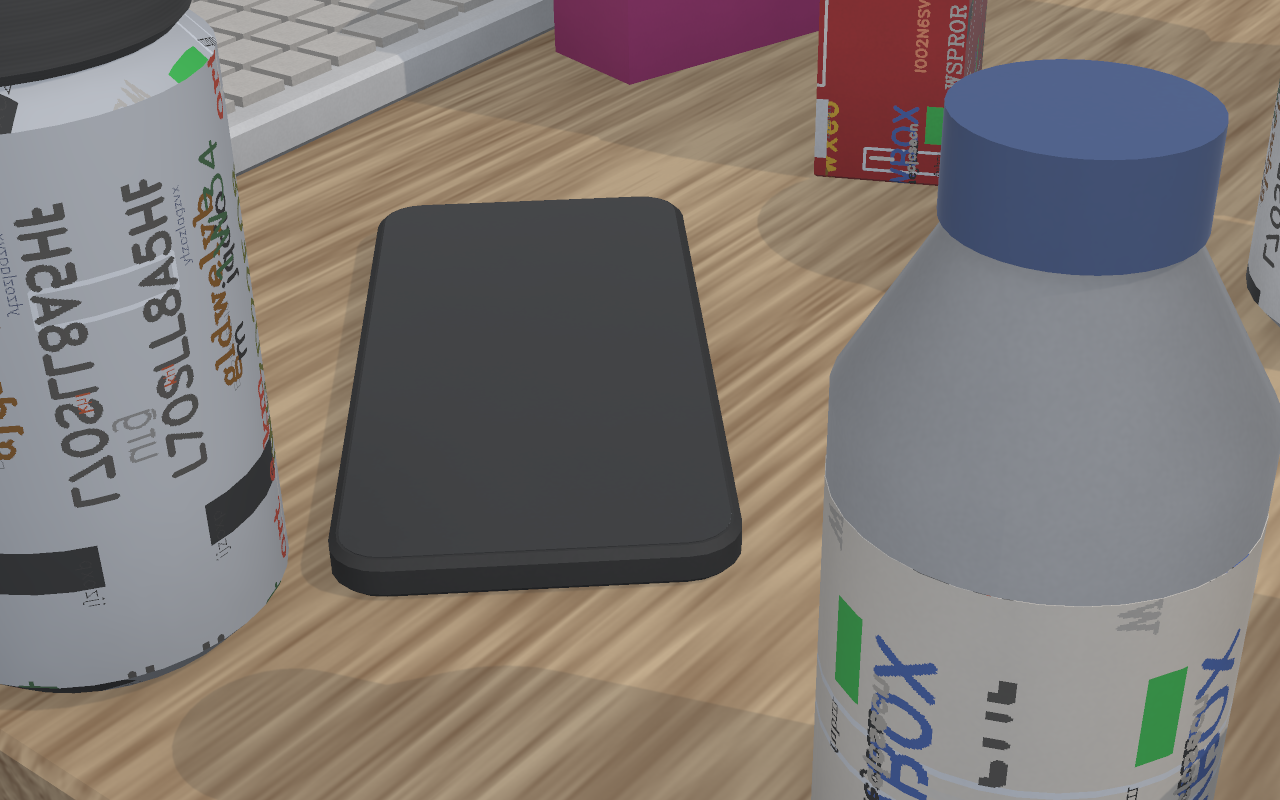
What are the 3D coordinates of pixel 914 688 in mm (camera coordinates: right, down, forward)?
(32, 34, 208)

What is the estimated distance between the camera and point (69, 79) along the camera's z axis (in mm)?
244

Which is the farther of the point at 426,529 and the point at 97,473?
the point at 426,529

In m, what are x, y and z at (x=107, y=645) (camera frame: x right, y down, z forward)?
(-0.085, 0.039, 0.282)

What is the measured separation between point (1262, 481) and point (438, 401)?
0.194 metres

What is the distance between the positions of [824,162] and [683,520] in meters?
0.177

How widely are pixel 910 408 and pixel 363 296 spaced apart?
24.0 cm

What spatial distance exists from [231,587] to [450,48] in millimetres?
278

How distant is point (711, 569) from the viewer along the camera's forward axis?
1.033 ft

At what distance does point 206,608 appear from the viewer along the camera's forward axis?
290 millimetres

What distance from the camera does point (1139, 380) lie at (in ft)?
0.617

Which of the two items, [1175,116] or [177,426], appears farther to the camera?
[177,426]

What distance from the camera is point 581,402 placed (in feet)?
1.166

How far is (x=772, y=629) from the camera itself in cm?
30.4

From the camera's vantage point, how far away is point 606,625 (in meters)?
0.306

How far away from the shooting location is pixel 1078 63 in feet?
0.669

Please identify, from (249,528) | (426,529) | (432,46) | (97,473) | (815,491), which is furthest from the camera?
(432,46)
